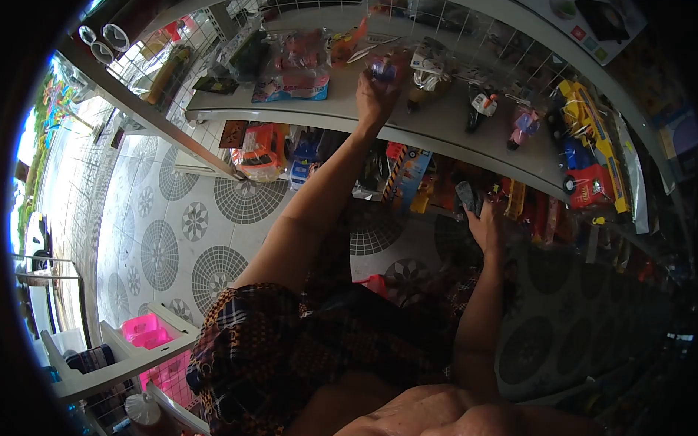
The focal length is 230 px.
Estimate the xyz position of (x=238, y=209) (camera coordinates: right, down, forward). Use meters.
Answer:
(-0.470, -0.036, 0.893)

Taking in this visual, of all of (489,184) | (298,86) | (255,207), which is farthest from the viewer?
(255,207)

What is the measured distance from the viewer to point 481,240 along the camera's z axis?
0.334 meters

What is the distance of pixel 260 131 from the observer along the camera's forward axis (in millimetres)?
594

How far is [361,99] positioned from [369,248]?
1.911ft

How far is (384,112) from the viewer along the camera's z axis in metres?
0.372

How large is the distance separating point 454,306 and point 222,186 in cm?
99.3

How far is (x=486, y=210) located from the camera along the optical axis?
1.096ft

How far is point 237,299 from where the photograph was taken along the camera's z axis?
18.2 centimetres

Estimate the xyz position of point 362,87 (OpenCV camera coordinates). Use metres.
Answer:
(0.021, -0.232, 0.359)

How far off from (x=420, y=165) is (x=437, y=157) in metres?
0.189

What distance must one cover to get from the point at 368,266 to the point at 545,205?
670 mm

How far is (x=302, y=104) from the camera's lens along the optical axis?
0.443 m

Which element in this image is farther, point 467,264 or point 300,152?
point 467,264

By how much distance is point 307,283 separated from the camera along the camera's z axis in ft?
1.395

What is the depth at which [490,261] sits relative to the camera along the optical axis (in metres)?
0.326

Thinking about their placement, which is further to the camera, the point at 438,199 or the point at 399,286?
the point at 399,286

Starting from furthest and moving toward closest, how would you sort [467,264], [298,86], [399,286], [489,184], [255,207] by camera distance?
1. [255,207]
2. [399,286]
3. [467,264]
4. [489,184]
5. [298,86]

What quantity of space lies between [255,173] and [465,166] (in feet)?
2.241

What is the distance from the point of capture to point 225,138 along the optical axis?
55.2cm

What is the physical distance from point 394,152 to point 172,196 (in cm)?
109.6

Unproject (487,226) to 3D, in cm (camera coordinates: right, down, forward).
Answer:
(22.6, 1.2, 32.6)
